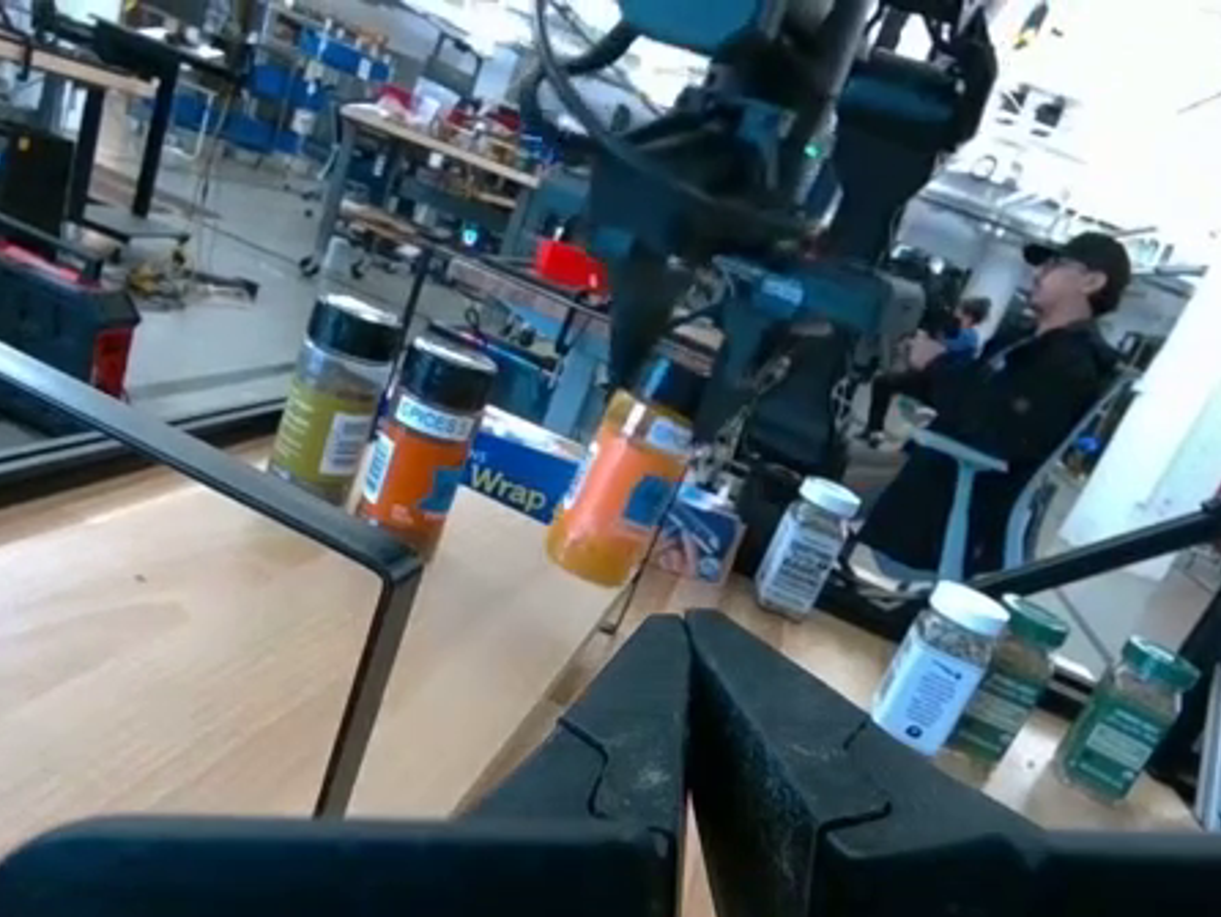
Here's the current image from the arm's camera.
Question: Relative to the black lid at (357, 329), how far left/right, up/down and forward/back is the green-lidded jar at (1118, 729), using the camera's directions?
Answer: right by 470 mm / down by 238 mm / forward by 163 mm

Question: If the robot picked up the black lid, would it need to carry it left or right to reach the white-lidded jar at (943, 658)?
Answer: right

Question: In the image, should the white-lidded jar at (943, 658) move up or down to reach the black lid?
Answer: up

